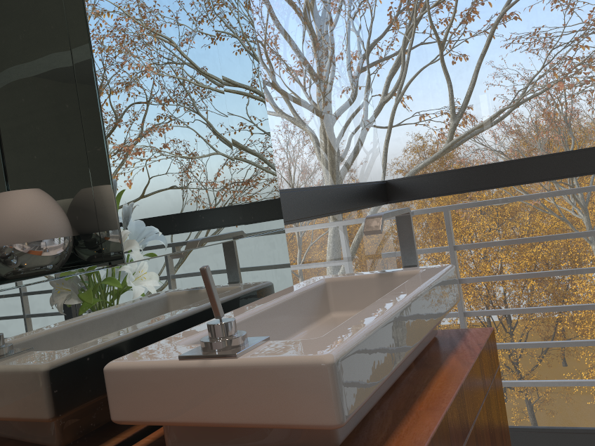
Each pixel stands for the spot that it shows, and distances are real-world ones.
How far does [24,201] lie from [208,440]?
0.44m

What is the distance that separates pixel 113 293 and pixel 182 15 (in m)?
0.58

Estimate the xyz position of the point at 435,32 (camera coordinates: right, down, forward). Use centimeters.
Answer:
(304, -421, 1383)

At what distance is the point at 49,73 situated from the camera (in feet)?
3.35

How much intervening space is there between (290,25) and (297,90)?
0.41 metres

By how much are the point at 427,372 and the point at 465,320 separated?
5.81 m

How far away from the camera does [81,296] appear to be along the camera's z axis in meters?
0.92

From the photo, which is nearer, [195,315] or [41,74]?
[41,74]

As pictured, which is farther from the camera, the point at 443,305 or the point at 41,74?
the point at 443,305

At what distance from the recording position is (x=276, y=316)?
1.21m

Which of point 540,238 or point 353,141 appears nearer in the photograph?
point 353,141

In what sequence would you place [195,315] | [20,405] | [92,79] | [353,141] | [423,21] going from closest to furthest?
[20,405] → [92,79] → [195,315] → [353,141] → [423,21]

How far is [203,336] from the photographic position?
3.24ft

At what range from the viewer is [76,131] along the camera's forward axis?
3.30 feet

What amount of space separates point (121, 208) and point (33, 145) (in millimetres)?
206

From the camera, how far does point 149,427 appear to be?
1.02 m

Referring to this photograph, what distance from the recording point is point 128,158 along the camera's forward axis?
1025mm

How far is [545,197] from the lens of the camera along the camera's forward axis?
19.6 ft

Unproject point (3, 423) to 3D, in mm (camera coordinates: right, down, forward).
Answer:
(-369, 251, 776)

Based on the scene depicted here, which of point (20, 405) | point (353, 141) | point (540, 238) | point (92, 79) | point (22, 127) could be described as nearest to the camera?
point (20, 405)

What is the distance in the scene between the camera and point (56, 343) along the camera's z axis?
866 mm

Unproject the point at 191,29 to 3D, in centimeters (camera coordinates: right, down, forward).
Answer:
(-21, -39, 125)

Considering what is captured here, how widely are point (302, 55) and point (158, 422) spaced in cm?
1125
